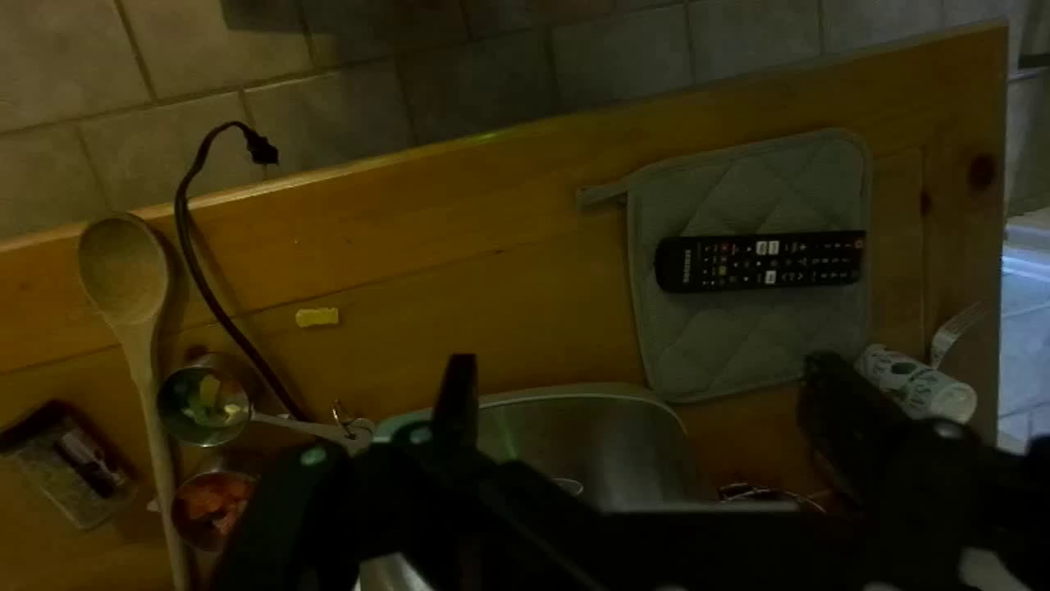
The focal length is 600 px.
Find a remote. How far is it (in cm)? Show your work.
Position in the image: (756, 261)
Edges: (654, 265), (862, 258)
Apparent size = sqrt((862 - 654)^2 + (265 - 258)^2) = 208 px
Physical size: about 17.3 cm
Depth = focal length * physical size / apparent size = 600 * 17.3 / 208 = 49.9 cm
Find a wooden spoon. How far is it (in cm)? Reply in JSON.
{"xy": [125, 272], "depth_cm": 40.6}
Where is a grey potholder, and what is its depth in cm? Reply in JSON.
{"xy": [727, 341], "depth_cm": 51.3}
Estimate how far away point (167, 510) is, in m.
0.455
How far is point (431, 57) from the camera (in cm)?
122.6
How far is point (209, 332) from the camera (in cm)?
43.6
